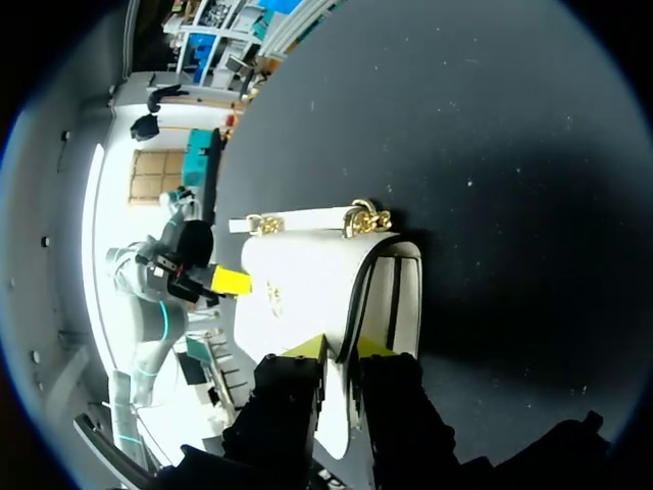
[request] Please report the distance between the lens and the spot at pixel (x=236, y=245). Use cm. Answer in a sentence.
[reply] Relative to the camera, the spot at pixel (x=236, y=245) sits at a depth of 41.1 cm.
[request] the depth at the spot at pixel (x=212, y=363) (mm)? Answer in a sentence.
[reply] In this image, the depth of the spot at pixel (x=212, y=363) is roughly 1504 mm.
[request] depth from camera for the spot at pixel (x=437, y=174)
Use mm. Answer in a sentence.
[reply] Relative to the camera, the spot at pixel (x=437, y=174) sits at a depth of 102 mm.
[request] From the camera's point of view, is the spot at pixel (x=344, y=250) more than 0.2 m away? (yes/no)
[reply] no
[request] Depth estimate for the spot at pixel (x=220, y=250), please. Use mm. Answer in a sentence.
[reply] From where the picture was taken, the spot at pixel (x=220, y=250) is about 560 mm away.
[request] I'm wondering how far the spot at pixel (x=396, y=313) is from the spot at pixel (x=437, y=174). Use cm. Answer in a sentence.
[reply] As the crow flies, the spot at pixel (x=437, y=174) to the spot at pixel (x=396, y=313) is 8.0 cm.
